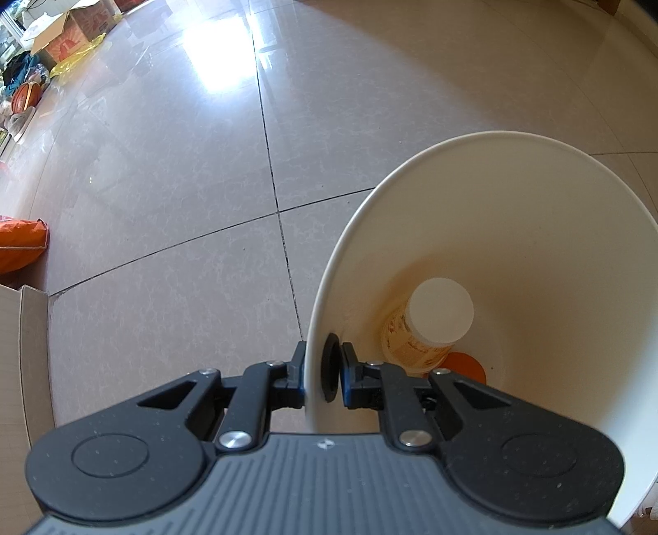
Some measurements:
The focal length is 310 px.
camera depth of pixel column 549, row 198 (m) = 0.159
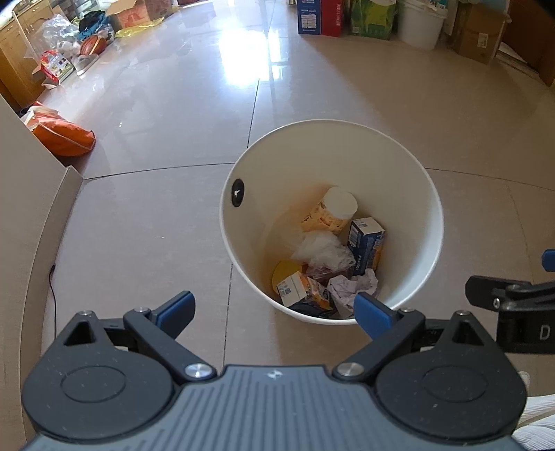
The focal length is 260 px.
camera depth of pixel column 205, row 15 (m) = 1.162
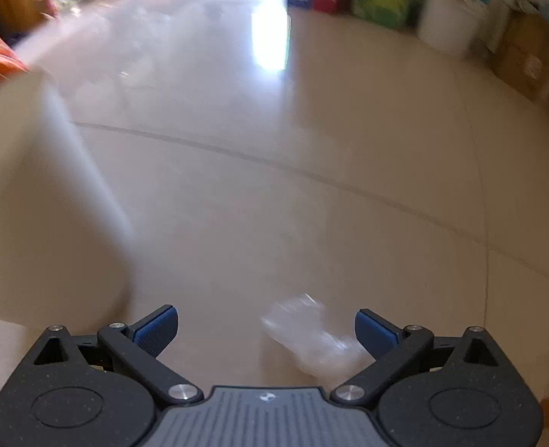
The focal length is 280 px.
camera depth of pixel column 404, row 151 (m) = 0.427
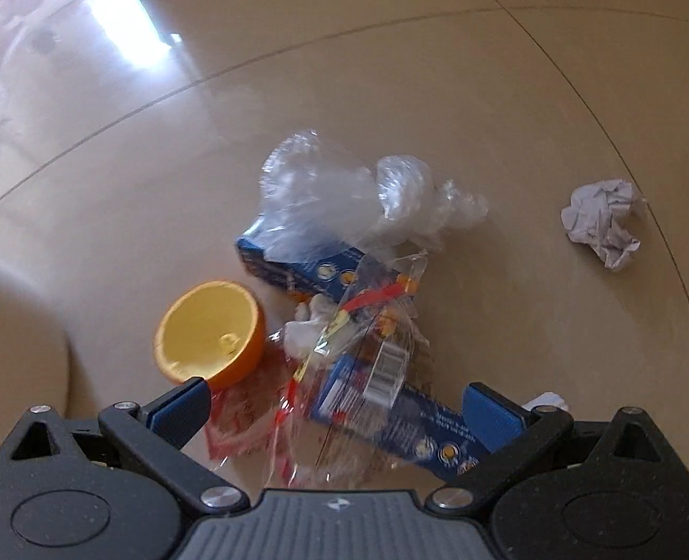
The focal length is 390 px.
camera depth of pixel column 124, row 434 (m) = 0.071
